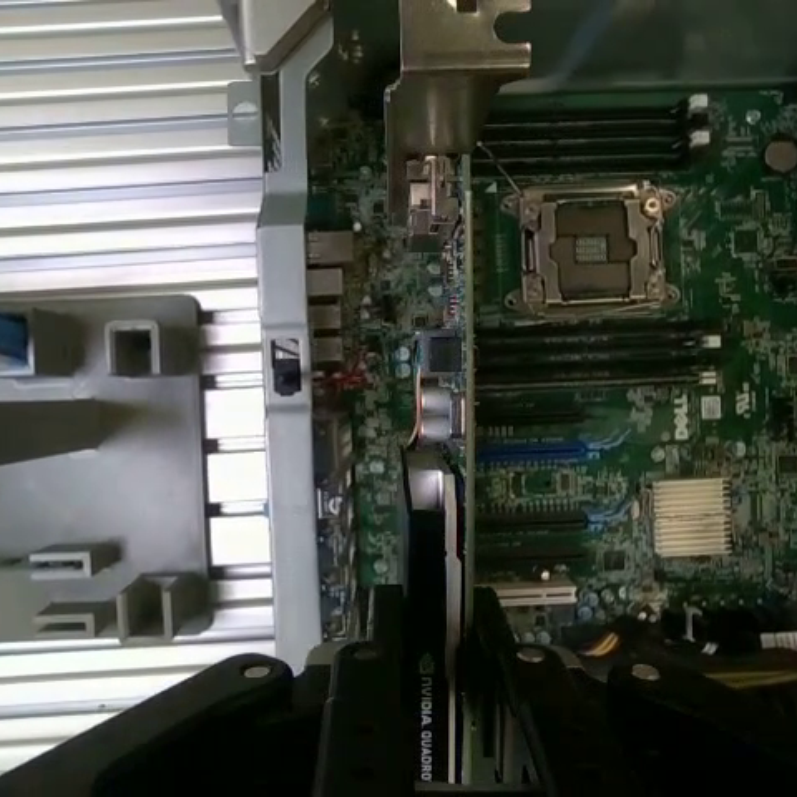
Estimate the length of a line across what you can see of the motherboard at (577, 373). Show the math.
Physical size: about 30.2 cm
Opposite edges: (567, 99), (587, 623)
Apparent size = sqrt((587 - 567)^2 + (623 - 99)^2) = 524 px
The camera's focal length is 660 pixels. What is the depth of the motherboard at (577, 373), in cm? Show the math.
Depth = focal length * physical size / apparent size = 660 * 30.2 / 524 = 38.0 cm
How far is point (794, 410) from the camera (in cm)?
38.1
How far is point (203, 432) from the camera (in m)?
0.401
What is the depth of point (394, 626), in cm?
13.1
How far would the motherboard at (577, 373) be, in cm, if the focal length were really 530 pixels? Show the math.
Depth = focal length * physical size / apparent size = 530 * 30.2 / 524 = 30.5 cm
